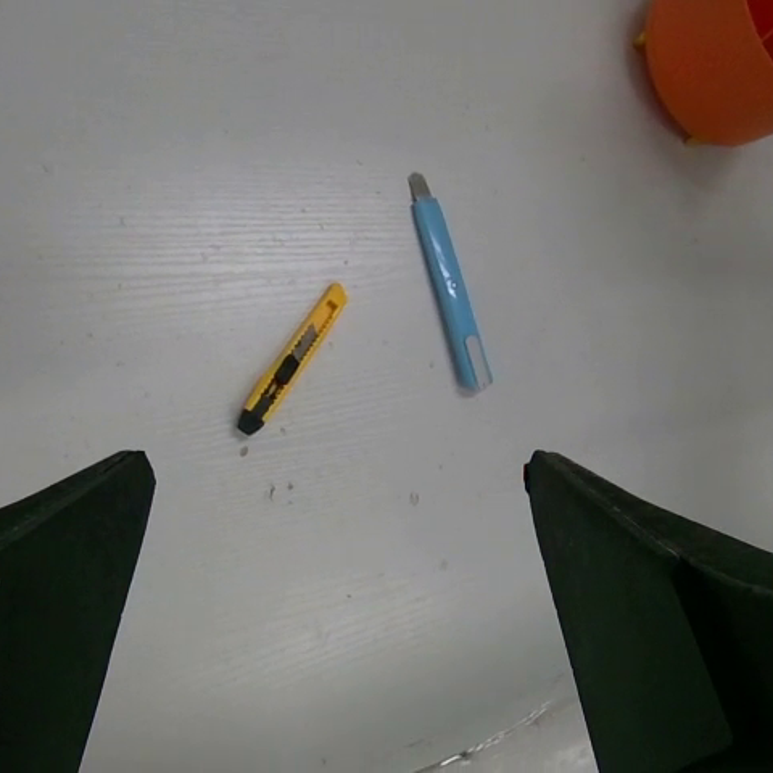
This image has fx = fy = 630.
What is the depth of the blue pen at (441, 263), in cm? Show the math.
Real size ≈ 14.1 cm
Opposite edges: (416, 175), (478, 390)
Size in pixels = sqrt((478 - 416)^2 + (390 - 175)^2) = 224 px
Distance = focal length * real size / size in pixels = 630 * 14.1 / 224 = 39.7 cm
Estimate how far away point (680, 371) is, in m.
0.483
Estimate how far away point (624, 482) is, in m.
0.453
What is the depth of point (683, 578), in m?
0.079
